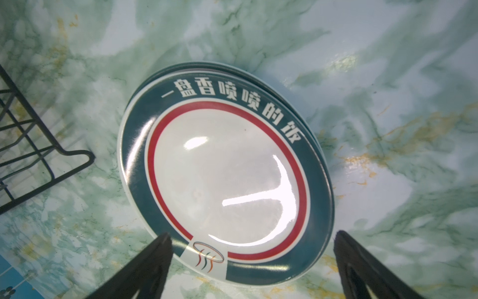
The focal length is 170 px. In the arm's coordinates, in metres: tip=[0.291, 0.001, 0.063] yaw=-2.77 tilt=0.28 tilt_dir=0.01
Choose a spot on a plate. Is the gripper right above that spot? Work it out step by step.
Plate: pixel (226, 180)
Spot straight below the gripper: (264, 193)
Error right in the image ≈ -0.033 m
Error up in the image ≈ 0.004 m
Image right, in the arm's axes = (cos(yaw), sin(yaw)) = (cos(-2.77), sin(-2.77)) = (-0.932, -0.363)
Image up, in the arm's axes = (-sin(yaw), cos(yaw)) = (0.363, -0.932)
Move = error right × image right + error up × image up = -0.033 × (-0.932, -0.363) + 0.004 × (0.363, -0.932) = (0.032, 0.008) m
New position = tip + move = (0.291, 0.001) + (0.032, 0.008) = (0.323, 0.009) m
Distance to move = √(0.032² + 0.008²) = 0.033 m
Lined up (within 0.02 m)? 0.033 ≥ 0.02, so no
